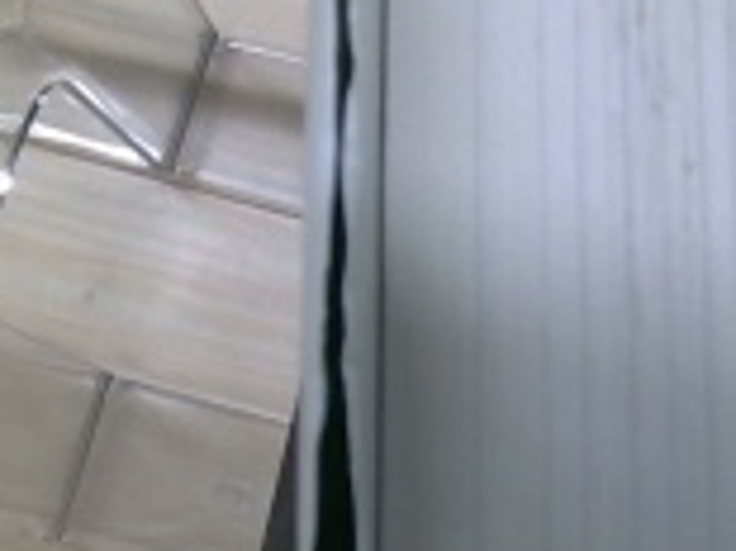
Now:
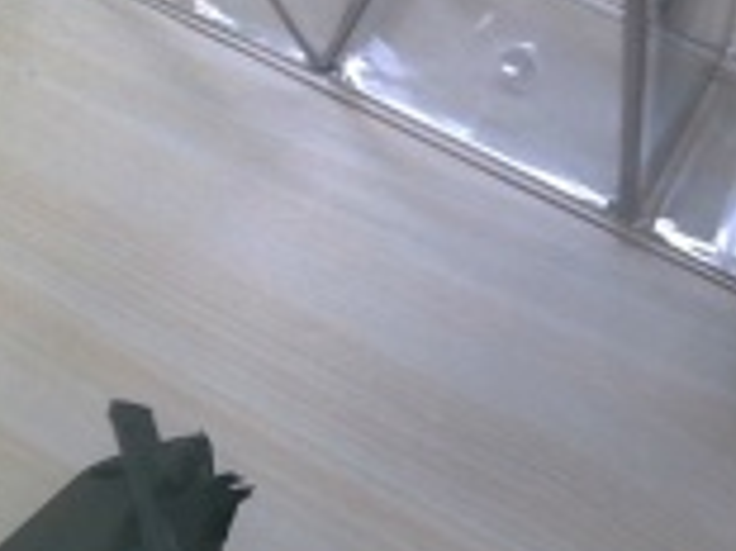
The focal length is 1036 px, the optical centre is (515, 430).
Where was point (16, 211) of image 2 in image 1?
out of view
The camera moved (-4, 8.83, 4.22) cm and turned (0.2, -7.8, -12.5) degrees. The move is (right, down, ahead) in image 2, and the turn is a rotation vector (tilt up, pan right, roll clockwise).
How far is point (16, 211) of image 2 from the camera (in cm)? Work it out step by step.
In image 1: out of view, so can't triangulate
Estimated depth ≈ 25.3 cm
